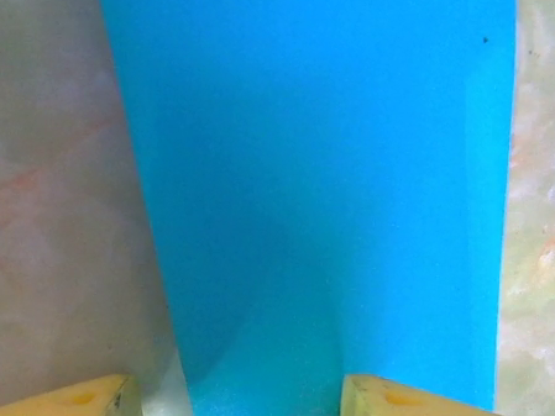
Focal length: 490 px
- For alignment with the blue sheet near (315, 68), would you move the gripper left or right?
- Right
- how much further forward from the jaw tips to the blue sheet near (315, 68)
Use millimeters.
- 30mm
